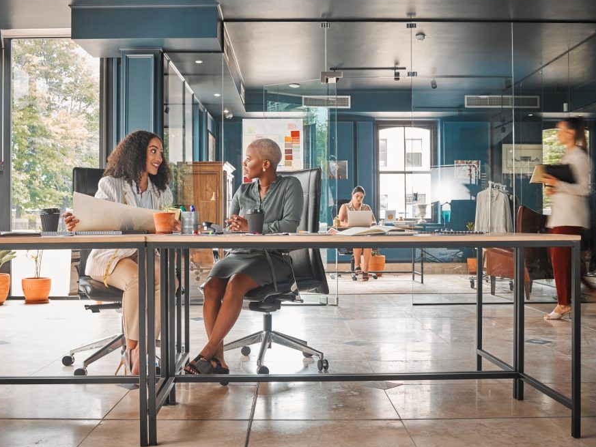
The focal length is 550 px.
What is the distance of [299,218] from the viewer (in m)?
3.05

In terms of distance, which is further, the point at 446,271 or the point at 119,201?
the point at 446,271

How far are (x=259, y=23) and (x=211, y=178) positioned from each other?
1.70 meters

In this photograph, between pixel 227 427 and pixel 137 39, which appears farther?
pixel 137 39

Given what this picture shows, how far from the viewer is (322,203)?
5864 mm

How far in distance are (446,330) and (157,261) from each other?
2353 millimetres

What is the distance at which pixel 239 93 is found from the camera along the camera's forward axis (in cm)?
786

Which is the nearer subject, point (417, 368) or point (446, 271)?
point (417, 368)

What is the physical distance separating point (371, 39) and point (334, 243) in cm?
518

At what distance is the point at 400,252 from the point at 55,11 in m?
7.27

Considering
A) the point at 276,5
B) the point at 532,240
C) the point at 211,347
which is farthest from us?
the point at 276,5

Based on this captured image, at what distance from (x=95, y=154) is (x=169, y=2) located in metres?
1.95

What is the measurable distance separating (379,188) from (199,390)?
8219 mm

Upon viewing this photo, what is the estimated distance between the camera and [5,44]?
5832 millimetres

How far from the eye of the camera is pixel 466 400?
250 cm

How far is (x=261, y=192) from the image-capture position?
3184 millimetres

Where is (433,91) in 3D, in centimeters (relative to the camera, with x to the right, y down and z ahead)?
(147, -142, 592)

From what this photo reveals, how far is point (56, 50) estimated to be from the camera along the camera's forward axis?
5914mm

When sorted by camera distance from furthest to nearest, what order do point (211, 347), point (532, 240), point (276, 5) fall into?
point (276, 5), point (211, 347), point (532, 240)

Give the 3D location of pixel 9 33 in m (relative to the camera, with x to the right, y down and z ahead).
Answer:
(-3.11, -2.04, 5.82)

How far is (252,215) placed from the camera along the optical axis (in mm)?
2263

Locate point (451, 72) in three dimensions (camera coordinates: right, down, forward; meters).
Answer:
(1.71, -1.68, 6.11)

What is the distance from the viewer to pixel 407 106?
32.7 feet
